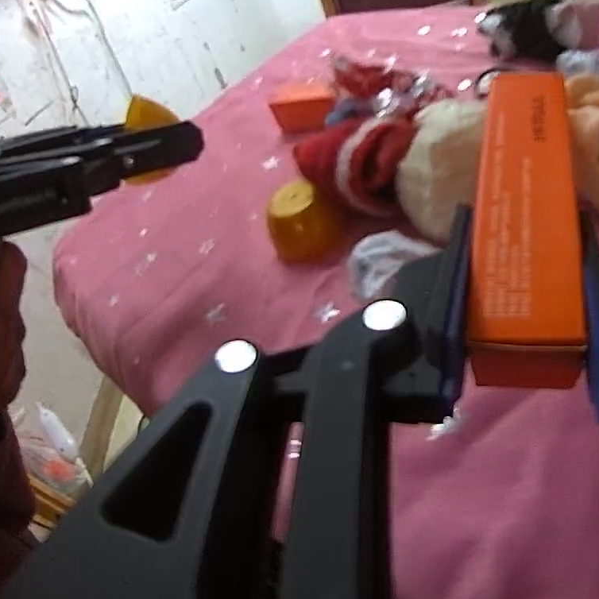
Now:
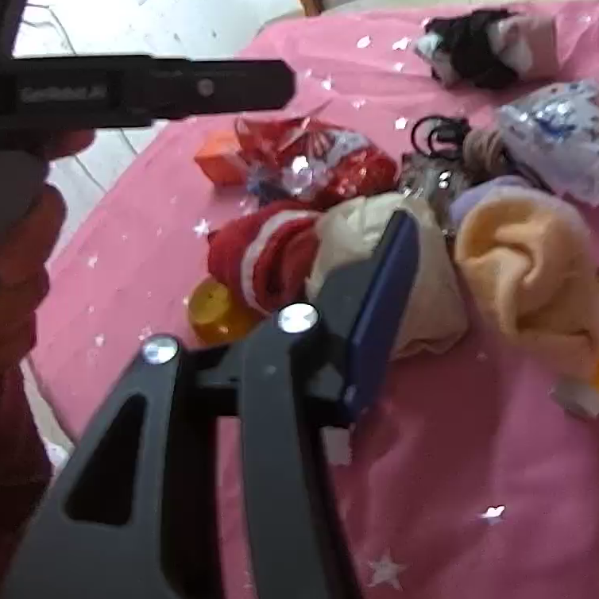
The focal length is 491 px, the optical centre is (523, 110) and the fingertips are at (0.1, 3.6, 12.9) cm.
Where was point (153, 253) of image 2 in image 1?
[217, 183]
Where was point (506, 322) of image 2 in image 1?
[590, 154]
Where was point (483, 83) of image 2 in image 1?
[538, 55]
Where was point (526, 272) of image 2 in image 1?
out of view
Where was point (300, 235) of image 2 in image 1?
[397, 129]
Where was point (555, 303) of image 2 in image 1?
out of view
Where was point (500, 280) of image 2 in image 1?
[586, 125]
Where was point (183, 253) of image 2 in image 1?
[252, 181]
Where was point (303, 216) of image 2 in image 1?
[397, 121]
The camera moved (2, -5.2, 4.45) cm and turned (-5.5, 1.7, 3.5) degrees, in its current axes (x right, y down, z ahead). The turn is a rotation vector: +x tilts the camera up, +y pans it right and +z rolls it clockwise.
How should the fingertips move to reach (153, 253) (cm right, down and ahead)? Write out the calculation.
In image 1: (217, 183)
Lens distortion: too large to triangulate
Depth ≈ 22.4 cm
Right of the camera ≈ -22.3 cm
Down from the camera ≈ 8.6 cm
Offset = (right, down, depth) − fingertips = (-22.3, 8.6, 22.4) − (0.1, 3.6, 12.9) = (-22.4, 5.0, 9.5) cm
Between the fingers? no
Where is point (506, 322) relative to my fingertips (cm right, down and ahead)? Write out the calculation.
In image 1: (590, 154)
Lens distortion: large, but it mostly cancels out here
Corrected for the turn = (590, 154) rotated by (5.5, -1.7, -3.5) degrees = (576, 103)
Disparity in y = 103 − 322 = -219 px
Pixels from centre = 103 − 110 = -7 px
Depth = (focal length × move down − pixels from centre × move ahead) ÷ disparity = (491 × (-5.2) − (-7) × 4.45) ÷ (-219) = (-2553.2 − (-31.15)) ÷ (-219) = -2522.05 ÷ (-219) = 11.5 cm
Right of the camera ≈ -0.4 cm
Down from the camera ≈ 5.4 cm
Offset = (right, down, depth) − fingertips = (-0.4, 5.4, 11.5) − (0.1, 3.6, 12.9) = (-0.5, 1.8, -1.4) cm
Between the fingers? maybe
